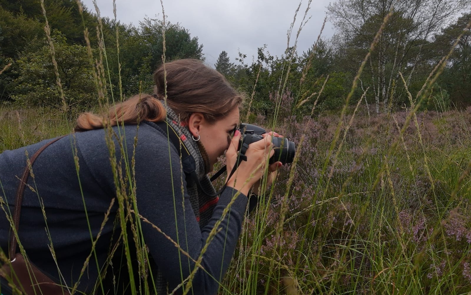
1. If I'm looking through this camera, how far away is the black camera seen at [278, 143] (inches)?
33.9 in.
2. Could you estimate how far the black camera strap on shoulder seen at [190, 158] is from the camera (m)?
0.787 m.
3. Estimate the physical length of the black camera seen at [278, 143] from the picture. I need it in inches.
7.0 in.
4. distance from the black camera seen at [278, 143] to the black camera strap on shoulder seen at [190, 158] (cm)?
24.5 cm.
